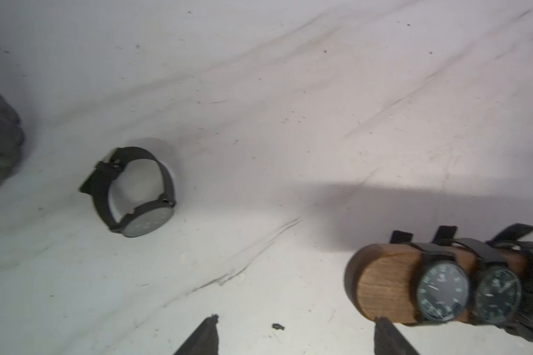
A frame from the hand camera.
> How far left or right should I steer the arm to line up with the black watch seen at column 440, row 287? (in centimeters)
For the black watch seen at column 440, row 287: 9.5 cm right.
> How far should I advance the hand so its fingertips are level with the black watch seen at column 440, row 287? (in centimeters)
5.5 cm in the pointing direction.
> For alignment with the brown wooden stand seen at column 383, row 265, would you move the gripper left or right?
Right, that's it.
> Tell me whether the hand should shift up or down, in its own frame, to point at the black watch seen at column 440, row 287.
To aim directly at the black watch seen at column 440, row 287, the end effector must shift, in its own frame, down.
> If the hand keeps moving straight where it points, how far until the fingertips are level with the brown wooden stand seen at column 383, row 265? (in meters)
I'd say 0.061 m.
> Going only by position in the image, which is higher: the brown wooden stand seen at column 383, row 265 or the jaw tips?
The brown wooden stand seen at column 383, row 265 is higher in the image.
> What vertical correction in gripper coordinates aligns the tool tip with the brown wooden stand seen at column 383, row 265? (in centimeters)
The TCP, moving up or down in the gripper's own frame to center on the brown wooden stand seen at column 383, row 265, needs to go 2.3 cm down.
